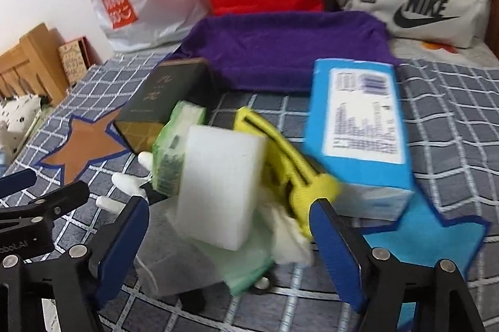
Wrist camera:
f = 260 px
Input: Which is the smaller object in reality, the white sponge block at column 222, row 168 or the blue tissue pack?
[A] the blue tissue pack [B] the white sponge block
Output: [B] the white sponge block
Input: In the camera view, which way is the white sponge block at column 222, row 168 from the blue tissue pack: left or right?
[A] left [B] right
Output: [A] left
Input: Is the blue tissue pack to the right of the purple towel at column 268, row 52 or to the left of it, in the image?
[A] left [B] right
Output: [B] right
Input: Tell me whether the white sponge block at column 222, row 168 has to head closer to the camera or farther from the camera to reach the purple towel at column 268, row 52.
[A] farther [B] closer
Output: [A] farther
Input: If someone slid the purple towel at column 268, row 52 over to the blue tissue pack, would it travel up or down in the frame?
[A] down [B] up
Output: [A] down
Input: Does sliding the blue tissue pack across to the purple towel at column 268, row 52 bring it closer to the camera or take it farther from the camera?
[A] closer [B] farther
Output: [B] farther
